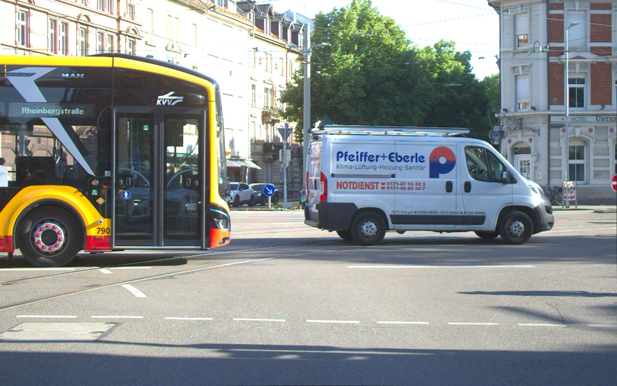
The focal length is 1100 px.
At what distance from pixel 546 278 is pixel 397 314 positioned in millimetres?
4585

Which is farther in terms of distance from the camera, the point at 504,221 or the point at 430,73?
the point at 430,73

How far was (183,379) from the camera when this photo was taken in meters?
7.88

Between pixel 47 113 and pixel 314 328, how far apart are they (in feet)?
25.2

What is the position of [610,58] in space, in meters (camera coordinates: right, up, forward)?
(15.90, 6.75, 57.50)

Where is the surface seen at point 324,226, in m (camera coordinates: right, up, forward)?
(0.35, -0.72, 21.37)

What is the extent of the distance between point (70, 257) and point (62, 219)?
6.41ft

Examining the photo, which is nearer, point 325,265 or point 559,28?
point 325,265

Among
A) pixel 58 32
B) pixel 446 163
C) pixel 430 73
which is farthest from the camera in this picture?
pixel 430 73

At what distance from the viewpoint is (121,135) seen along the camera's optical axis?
16.6 m

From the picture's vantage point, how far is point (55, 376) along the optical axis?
7.93 metres

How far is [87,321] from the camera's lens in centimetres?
1055

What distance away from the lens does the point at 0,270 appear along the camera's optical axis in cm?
1618

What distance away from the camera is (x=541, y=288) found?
46.6ft

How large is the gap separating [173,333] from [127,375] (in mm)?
1855

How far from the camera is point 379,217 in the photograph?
21496 millimetres

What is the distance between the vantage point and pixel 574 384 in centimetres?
800

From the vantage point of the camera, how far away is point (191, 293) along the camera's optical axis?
517 inches

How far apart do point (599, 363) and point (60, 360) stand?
431 cm

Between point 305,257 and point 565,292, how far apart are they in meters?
5.88

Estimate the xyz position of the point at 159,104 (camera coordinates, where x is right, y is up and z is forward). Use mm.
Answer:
(-2229, 1280, 16712)

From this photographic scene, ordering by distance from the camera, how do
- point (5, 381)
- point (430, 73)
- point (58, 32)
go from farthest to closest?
1. point (430, 73)
2. point (58, 32)
3. point (5, 381)

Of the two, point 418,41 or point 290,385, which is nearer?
point 290,385
